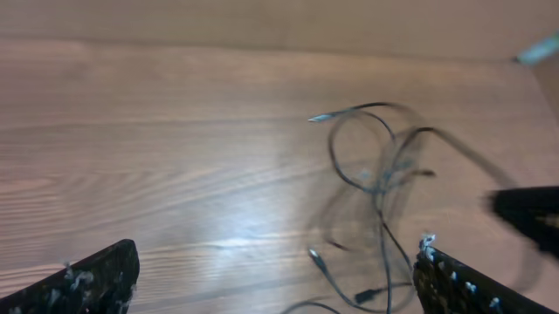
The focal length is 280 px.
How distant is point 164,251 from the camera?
424mm

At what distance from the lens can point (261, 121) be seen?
0.538m

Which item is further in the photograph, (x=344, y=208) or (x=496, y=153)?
(x=496, y=153)

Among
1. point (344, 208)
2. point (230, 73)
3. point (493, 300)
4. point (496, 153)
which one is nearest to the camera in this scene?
point (493, 300)

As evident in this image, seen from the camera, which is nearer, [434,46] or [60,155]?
[60,155]

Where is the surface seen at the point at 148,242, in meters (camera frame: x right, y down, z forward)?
(-0.197, 0.128, 0.423)

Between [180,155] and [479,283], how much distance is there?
0.465 m

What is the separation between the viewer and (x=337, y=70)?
626 millimetres

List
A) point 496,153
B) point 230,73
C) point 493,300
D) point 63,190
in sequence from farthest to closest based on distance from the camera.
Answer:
point 496,153
point 230,73
point 63,190
point 493,300

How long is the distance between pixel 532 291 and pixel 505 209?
568 millimetres

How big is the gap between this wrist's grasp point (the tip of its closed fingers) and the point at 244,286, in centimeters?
38.1

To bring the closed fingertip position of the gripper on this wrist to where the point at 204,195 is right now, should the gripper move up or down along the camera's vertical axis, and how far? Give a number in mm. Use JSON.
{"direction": "down", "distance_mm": 29}

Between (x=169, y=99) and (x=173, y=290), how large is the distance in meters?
0.316

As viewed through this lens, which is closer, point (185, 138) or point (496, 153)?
point (185, 138)

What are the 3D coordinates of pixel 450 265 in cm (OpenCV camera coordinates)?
(4.7, 3.0, 7.8)

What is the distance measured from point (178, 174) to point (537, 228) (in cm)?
43.9

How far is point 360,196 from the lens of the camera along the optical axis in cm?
53.4

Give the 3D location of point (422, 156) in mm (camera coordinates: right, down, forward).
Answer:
(302, -2, 601)

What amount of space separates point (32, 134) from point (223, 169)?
295 mm

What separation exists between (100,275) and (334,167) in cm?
49.0

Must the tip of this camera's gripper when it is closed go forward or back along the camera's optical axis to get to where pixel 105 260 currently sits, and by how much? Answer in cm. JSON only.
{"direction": "back", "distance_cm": 1.8}

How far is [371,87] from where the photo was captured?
0.633m

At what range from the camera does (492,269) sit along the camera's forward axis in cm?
55.0

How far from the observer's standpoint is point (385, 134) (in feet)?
1.959

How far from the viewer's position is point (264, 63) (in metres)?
0.585

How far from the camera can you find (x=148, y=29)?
1.662 ft

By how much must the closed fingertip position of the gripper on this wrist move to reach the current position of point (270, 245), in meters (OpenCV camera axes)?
(-0.015, 0.110, 0.369)
